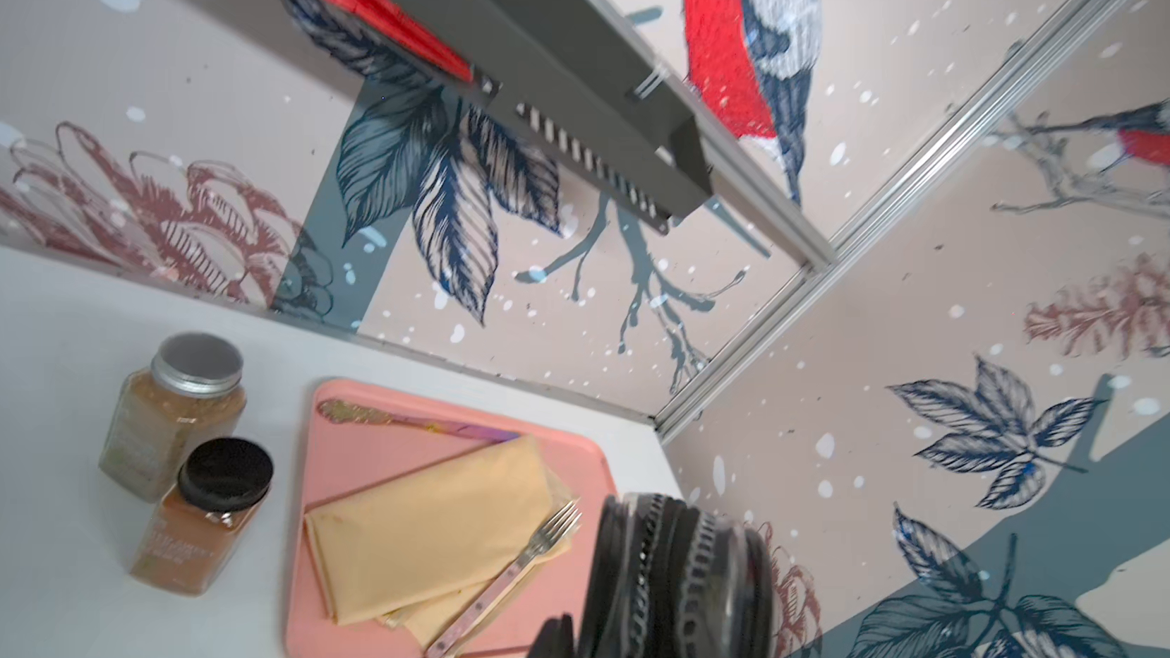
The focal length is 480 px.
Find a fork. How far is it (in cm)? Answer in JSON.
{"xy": [564, 519], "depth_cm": 56.3}
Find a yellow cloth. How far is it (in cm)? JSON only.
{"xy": [423, 536], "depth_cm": 44.1}
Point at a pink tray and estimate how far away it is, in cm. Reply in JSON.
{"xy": [357, 455], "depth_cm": 45.6}
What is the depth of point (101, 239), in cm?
42.7
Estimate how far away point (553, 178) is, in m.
0.56
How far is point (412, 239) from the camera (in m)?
0.54
